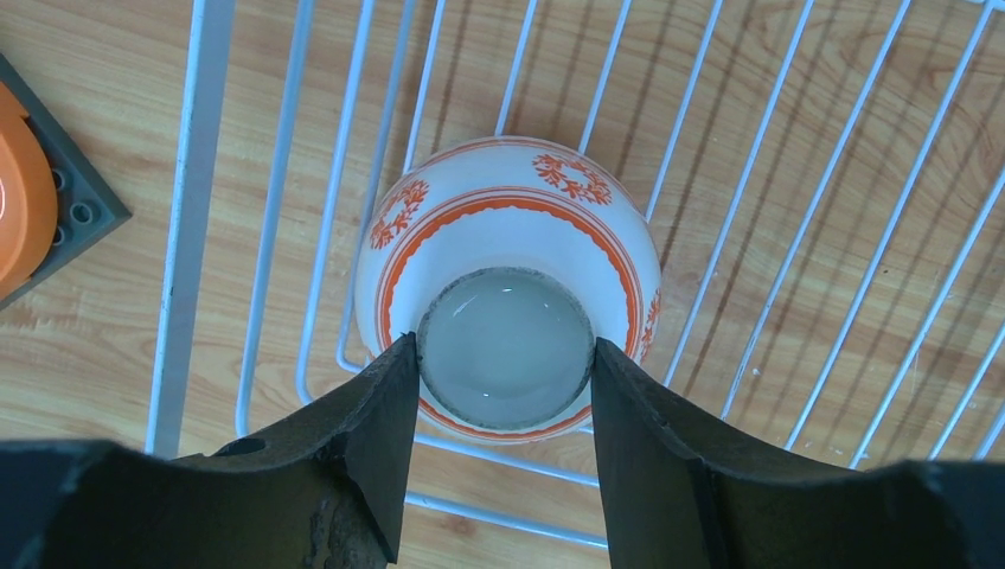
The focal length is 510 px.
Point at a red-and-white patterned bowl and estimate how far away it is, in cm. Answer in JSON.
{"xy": [511, 202], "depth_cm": 14.7}
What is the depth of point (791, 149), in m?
0.21
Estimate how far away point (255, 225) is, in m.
0.22
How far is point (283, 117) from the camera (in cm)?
20.8
